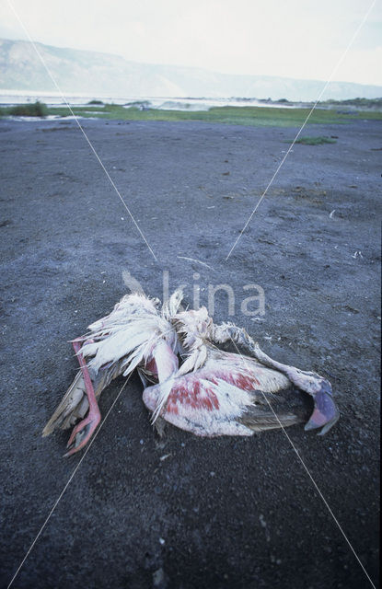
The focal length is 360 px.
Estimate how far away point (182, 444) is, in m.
0.603
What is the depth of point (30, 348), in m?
0.828
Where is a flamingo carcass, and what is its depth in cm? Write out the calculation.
Pixel: (192, 381)
Edge pixels: (79, 359), (330, 395)
Size in the image = sqrt((330 - 79)**2 + (395 - 359)**2) = 254 px
Actual size ~ 47.0 cm
Distance = focal length * actual size / size in the image = 360 * 47.0 / 254 = 66.6 cm
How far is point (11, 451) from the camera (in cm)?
61.7
